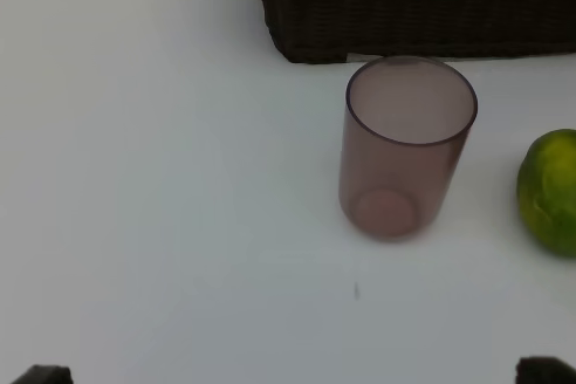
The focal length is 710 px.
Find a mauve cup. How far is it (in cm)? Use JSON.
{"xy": [411, 110], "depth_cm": 39.4}
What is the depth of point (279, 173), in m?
0.471
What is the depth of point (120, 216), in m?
0.448
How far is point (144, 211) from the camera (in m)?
0.450
